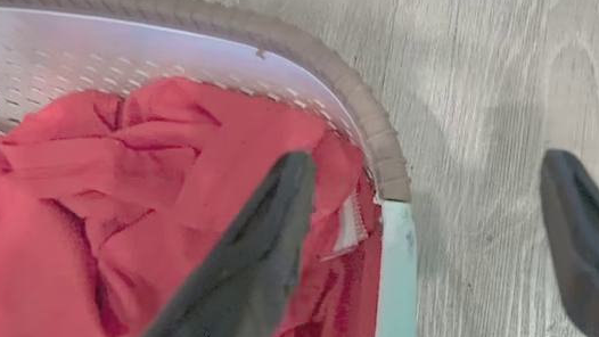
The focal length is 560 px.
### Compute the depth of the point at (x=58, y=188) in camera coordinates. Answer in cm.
around 28.8 cm

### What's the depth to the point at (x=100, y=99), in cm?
around 29.4 cm

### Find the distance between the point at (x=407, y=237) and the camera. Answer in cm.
around 17.8 cm

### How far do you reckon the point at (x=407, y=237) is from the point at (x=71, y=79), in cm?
around 19.0 cm

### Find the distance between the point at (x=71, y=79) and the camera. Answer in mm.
around 289 mm

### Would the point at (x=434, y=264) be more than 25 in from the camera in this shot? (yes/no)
no

